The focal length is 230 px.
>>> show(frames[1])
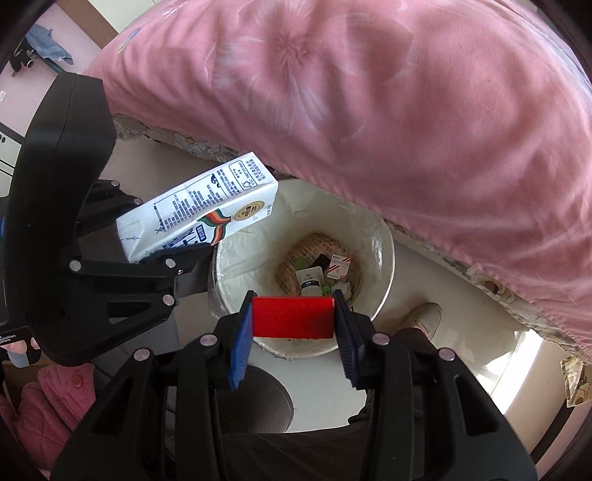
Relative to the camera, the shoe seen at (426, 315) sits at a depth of 452 mm.
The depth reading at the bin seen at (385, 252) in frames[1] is 267 mm.
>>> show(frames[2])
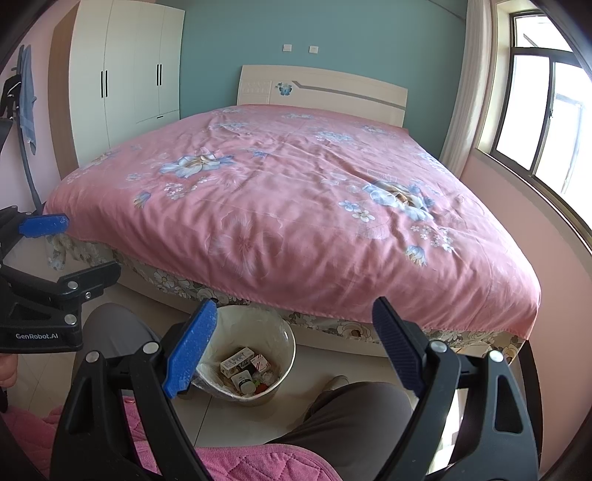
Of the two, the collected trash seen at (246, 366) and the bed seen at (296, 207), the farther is the collected trash.
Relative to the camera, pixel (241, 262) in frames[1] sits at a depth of 378 mm.
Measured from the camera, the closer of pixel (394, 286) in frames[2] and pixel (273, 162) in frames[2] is pixel (394, 286) in frames[2].
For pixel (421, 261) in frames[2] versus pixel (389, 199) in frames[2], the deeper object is pixel (389, 199) in frames[2].
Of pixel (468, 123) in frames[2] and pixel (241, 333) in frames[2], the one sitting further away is pixel (468, 123) in frames[2].
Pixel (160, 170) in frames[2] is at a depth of 585 mm.
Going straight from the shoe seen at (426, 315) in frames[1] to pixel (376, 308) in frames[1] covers 293 mm.
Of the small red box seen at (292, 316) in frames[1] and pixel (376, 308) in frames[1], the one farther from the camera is pixel (376, 308) in frames[1].
